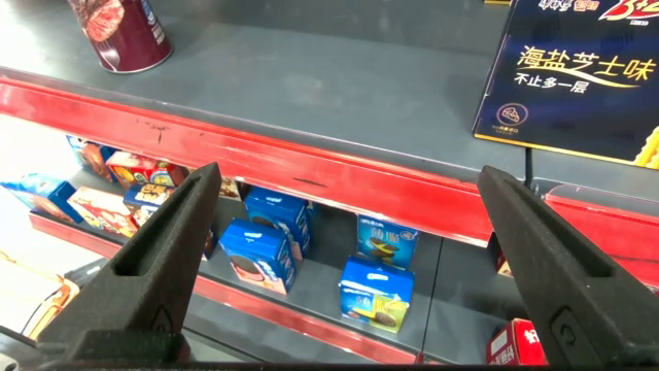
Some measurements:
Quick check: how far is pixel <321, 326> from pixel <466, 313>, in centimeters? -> Approx. 25.1 centimeters
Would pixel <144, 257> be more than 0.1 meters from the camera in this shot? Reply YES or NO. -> NO
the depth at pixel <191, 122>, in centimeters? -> Approx. 26.9 centimeters
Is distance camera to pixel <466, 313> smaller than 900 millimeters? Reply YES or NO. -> YES
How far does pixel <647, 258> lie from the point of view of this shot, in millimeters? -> Approx. 193 millimeters
